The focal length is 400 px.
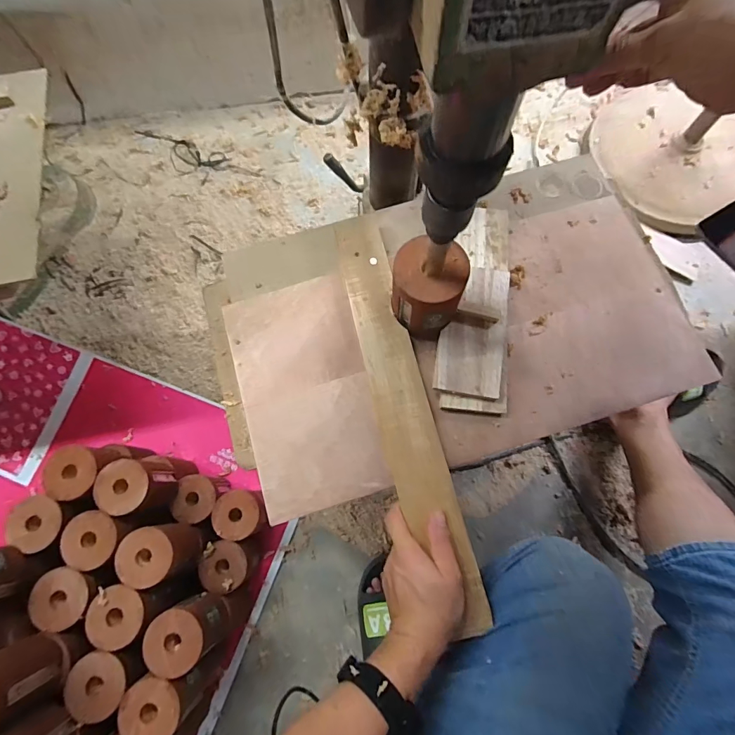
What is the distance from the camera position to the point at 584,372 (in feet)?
1.567

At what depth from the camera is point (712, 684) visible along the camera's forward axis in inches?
16.34

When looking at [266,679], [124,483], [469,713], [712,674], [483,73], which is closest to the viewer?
[483,73]

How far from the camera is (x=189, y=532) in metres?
0.663

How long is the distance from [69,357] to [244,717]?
0.746 metres

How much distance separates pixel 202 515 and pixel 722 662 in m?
0.702

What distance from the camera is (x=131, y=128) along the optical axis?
1013 mm

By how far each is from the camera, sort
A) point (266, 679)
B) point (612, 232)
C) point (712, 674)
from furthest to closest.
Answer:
point (266, 679)
point (612, 232)
point (712, 674)

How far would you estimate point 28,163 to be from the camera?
0.566m

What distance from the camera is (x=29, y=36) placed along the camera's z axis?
0.822 m

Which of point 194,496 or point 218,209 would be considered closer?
point 194,496

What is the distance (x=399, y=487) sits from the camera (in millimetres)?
439

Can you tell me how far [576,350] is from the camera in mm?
488

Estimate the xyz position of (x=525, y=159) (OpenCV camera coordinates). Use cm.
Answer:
(38.5, -50.4, 97.2)

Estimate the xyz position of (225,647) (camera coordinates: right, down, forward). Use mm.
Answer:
(-246, 487, 696)

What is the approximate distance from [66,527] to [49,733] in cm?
23.3

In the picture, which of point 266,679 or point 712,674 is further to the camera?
point 266,679

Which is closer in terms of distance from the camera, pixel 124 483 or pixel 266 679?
pixel 124 483

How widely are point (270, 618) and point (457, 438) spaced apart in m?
0.520

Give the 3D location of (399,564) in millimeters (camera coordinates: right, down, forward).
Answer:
(32, 197, 401)

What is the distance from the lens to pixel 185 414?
0.803 metres

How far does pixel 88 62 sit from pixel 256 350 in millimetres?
907

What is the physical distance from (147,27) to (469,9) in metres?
1.033
